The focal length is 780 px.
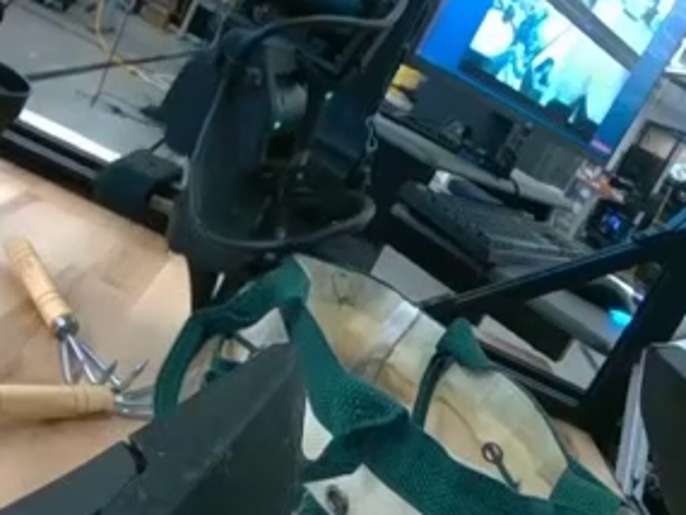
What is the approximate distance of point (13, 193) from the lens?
0.610 meters

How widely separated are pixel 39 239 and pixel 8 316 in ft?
0.372

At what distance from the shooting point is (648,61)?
4.455 feet

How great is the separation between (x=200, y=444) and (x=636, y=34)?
1.384 m

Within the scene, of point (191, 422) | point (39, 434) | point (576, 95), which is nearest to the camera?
point (191, 422)

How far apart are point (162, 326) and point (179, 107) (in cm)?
14.8

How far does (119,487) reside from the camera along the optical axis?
0.221ft

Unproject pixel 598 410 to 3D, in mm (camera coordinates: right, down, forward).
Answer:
(243, 145, 727)

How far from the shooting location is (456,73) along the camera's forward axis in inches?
41.78

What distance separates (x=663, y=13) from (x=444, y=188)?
612 millimetres

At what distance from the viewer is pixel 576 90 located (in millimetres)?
1255

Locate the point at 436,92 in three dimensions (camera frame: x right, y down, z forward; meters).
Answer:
(0.131, -0.228, 1.067)

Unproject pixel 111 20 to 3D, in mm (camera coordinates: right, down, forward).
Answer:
(-1302, -1351, 4508)

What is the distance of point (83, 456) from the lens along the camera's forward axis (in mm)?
393

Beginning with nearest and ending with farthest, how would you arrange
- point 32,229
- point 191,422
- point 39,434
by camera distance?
point 191,422, point 39,434, point 32,229

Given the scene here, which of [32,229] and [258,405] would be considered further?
[32,229]

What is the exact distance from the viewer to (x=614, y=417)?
0.721 m

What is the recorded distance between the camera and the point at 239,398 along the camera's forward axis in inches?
3.42

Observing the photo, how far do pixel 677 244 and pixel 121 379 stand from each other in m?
0.508

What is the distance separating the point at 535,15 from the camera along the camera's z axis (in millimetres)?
1109

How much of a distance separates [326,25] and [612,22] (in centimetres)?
97.6

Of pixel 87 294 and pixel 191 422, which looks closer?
pixel 191 422
